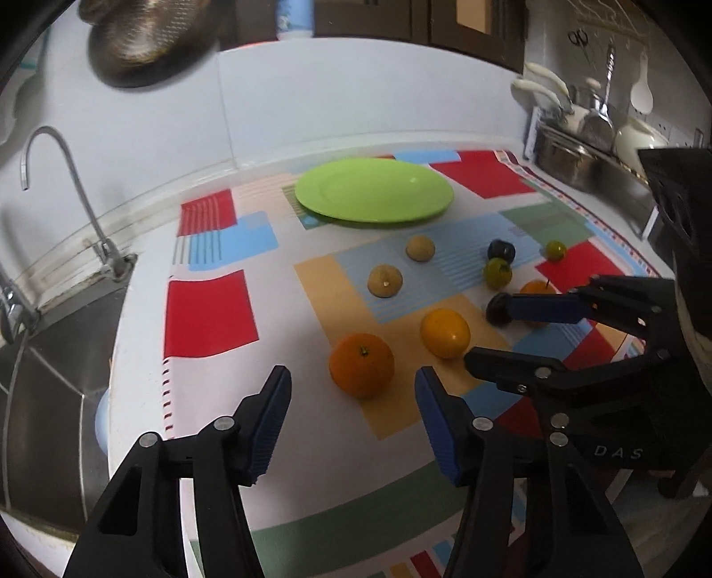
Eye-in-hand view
Q: Would the spot at (183, 100) be more than 13 cm from the camera in this shot?
A: Yep
Q: Work out how far the spot at (305, 472) is from the camera's viewpoint. Reply in plain English.
A: The spot at (305, 472) is at a depth of 13.7 cm.
Q: 60 cm — is the spot at (398, 207) closer than that to the camera?
A: Yep
Q: Okay, the spot at (480, 316) versus the spot at (552, 147): which one's closer to the camera? Reply in plain English.
A: When the spot at (480, 316) and the spot at (552, 147) are compared by distance to the camera, the closer is the spot at (480, 316).
